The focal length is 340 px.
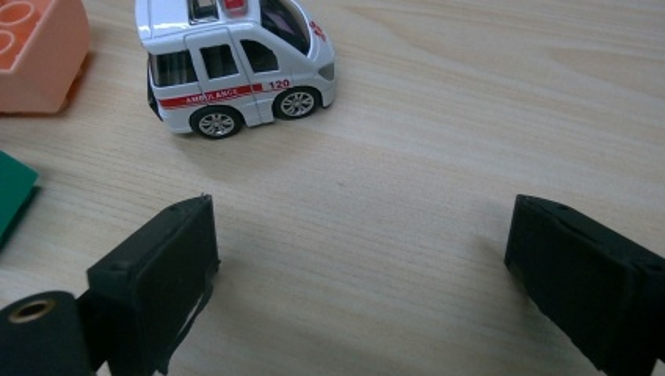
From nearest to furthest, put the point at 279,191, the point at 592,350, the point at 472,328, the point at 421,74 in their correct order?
the point at 592,350 < the point at 472,328 < the point at 279,191 < the point at 421,74

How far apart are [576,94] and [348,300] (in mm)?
115

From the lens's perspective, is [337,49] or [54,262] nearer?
[54,262]

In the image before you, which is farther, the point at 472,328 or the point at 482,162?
the point at 482,162

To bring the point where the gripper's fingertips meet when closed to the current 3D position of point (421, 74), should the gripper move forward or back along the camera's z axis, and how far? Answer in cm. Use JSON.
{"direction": "forward", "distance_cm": 2.2}

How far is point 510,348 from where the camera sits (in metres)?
0.090

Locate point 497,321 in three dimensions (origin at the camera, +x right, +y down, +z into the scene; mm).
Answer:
(46, 37, 93)

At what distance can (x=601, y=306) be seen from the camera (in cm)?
6.0

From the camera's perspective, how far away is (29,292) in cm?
9.9

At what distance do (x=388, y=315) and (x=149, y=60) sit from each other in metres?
0.102

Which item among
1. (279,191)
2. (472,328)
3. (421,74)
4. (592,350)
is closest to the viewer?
(592,350)

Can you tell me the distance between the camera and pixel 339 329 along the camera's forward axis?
93 mm

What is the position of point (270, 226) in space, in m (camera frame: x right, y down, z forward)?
(-0.019, 0.012, 0.107)

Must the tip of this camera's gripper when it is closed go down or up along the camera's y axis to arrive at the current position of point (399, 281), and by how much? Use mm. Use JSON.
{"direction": "down", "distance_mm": 21}

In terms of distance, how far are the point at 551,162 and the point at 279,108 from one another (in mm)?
95

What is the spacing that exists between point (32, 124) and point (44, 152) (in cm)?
1.6

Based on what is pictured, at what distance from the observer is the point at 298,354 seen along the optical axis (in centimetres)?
9.0

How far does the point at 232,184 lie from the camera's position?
0.374ft

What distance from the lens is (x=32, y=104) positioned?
0.119 m

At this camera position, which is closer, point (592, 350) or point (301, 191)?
point (592, 350)

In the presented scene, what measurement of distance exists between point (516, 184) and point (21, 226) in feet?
0.529

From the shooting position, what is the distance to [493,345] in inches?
3.55

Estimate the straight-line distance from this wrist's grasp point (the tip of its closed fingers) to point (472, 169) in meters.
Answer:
0.041

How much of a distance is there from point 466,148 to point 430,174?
1.8 cm

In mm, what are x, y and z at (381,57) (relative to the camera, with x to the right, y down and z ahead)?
(20, -53, 139)

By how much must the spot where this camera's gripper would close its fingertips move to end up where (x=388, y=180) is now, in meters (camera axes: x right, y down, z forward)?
(0.010, -0.009, 0.001)

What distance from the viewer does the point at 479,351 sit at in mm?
90
